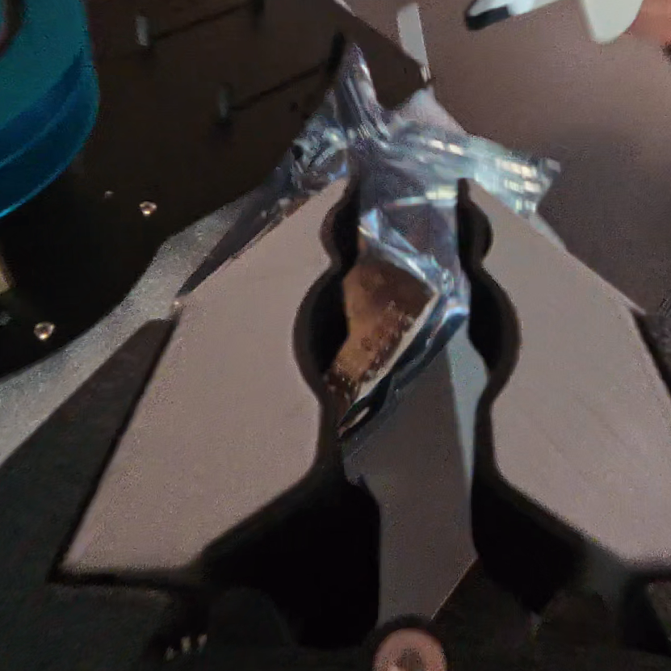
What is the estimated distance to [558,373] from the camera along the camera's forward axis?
8.3 cm

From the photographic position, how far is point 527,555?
7.4 cm

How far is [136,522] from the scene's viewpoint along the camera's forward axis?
2.87 inches

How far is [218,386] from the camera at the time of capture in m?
0.09

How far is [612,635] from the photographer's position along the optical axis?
59 mm

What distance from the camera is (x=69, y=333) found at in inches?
8.51

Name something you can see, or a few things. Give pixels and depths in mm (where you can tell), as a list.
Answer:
- black plate [163,144]: 258 mm
- crumpled clear plastic bag [398,144]

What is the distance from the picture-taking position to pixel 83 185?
24.4cm

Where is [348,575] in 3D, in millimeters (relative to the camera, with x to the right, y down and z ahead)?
(6, 67, 202)

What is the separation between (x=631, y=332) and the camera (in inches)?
3.45

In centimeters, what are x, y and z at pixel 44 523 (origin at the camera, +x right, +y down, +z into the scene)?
(-2.9, 1.8, 7.4)
